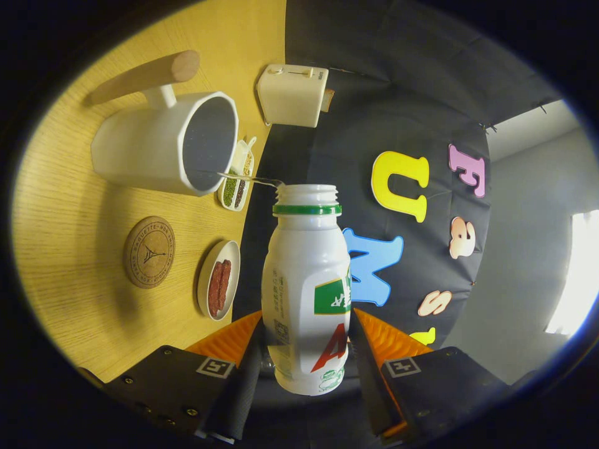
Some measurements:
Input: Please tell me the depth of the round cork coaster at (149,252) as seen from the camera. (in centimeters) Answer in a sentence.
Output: Judging by eye, the round cork coaster at (149,252) is 17.8cm from the camera.
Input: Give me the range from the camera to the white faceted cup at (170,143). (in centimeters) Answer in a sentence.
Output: In this image, the depth of the white faceted cup at (170,143) is roughly 8.2cm.
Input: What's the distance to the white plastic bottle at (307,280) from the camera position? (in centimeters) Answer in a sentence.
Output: The z-distance from the camera to the white plastic bottle at (307,280) is 9.1cm.
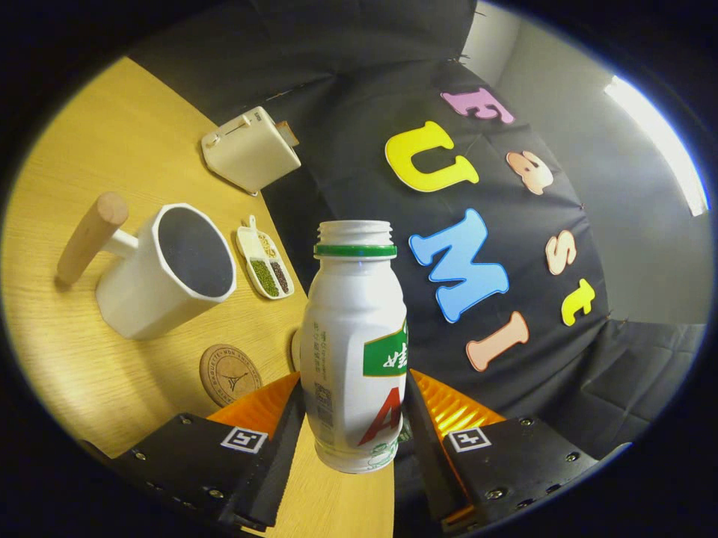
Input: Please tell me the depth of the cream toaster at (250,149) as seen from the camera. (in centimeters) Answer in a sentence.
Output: Judging by eye, the cream toaster at (250,149) is 39.6cm from the camera.
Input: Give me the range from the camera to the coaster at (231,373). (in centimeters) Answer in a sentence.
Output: In this image, the depth of the coaster at (231,373) is roughly 21.2cm.
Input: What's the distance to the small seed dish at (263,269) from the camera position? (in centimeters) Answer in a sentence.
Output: The z-distance from the camera to the small seed dish at (263,269) is 43.0cm.
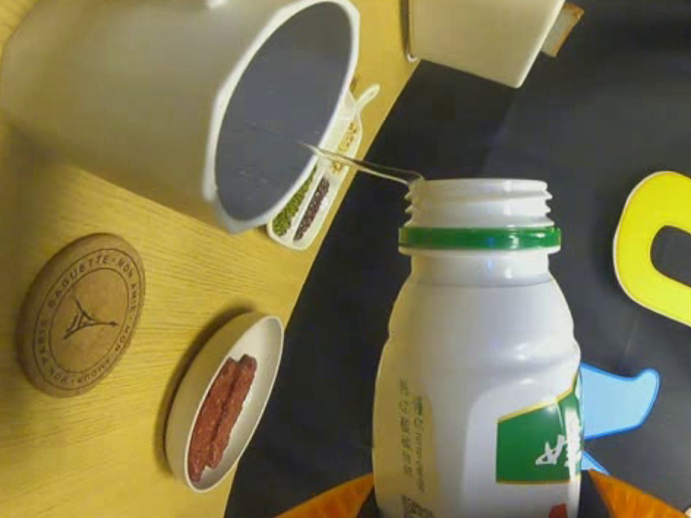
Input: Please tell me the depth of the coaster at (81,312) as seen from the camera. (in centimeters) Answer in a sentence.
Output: Judging by eye, the coaster at (81,312) is 20.2cm from the camera.
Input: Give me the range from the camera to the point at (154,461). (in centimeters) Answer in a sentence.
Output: In this image, the depth of the point at (154,461) is roughly 32.0cm.
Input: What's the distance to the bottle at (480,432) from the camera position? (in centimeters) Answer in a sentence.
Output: The z-distance from the camera to the bottle at (480,432) is 8.7cm.
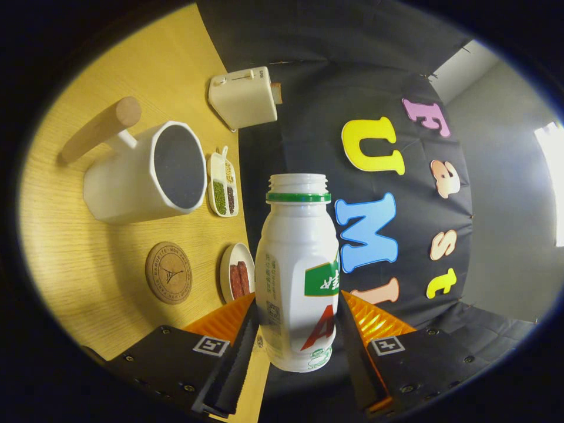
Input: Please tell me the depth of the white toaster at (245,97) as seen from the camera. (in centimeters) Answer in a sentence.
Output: Judging by eye, the white toaster at (245,97) is 39.1cm from the camera.
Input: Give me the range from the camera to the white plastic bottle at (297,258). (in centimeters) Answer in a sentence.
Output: In this image, the depth of the white plastic bottle at (297,258) is roughly 9.1cm.
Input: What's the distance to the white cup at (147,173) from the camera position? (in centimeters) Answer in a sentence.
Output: The z-distance from the camera to the white cup at (147,173) is 9.6cm.
